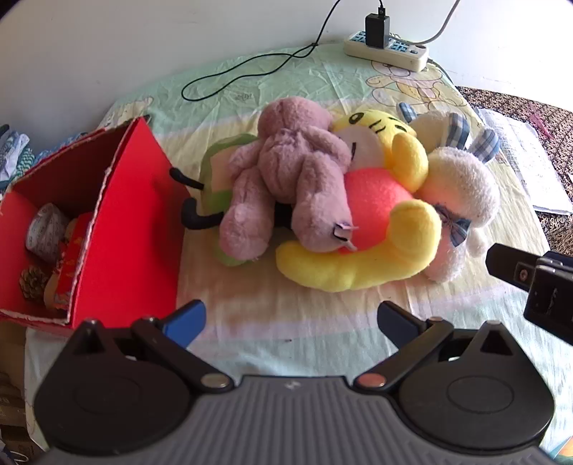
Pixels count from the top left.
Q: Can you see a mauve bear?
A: Yep
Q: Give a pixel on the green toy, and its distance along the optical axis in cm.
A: (215, 168), 23 cm
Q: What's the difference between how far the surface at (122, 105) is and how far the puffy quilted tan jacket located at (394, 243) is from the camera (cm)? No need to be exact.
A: I'd need a view that shows the puffy quilted tan jacket, and this one doesn't.
